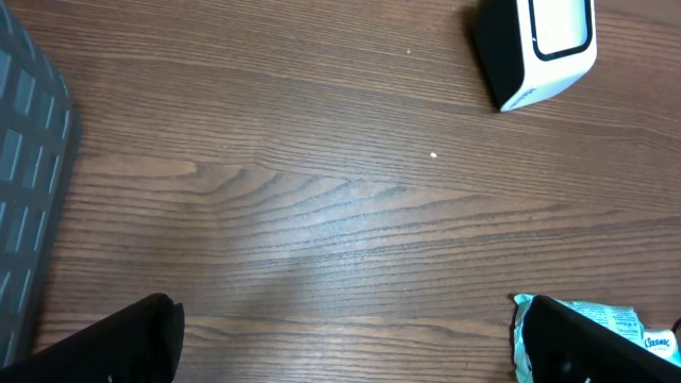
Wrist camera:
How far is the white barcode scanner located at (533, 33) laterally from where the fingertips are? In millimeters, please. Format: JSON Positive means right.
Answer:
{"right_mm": 170}
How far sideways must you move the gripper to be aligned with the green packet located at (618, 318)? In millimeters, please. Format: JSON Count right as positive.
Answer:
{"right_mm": 261}
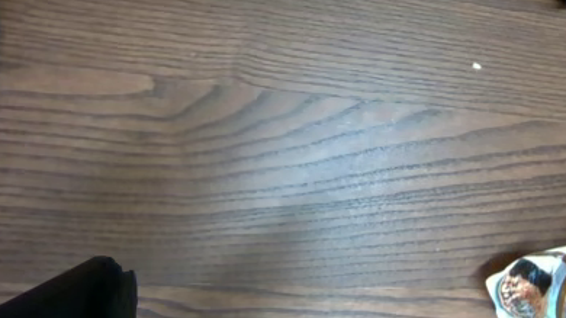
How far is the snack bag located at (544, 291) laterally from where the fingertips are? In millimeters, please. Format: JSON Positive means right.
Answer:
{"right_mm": 123}
